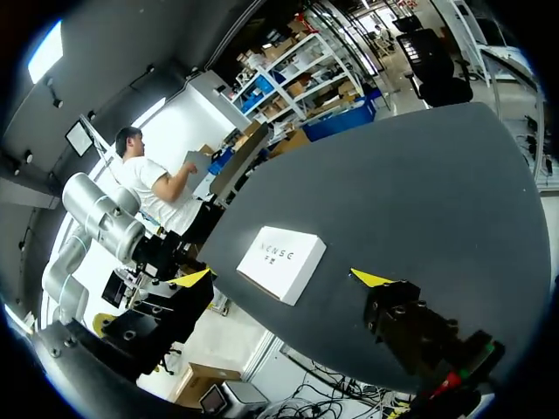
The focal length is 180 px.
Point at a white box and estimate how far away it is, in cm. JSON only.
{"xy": [280, 261], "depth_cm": 36.4}
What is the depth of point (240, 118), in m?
3.647
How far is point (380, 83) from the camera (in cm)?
206.4
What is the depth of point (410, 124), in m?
0.397
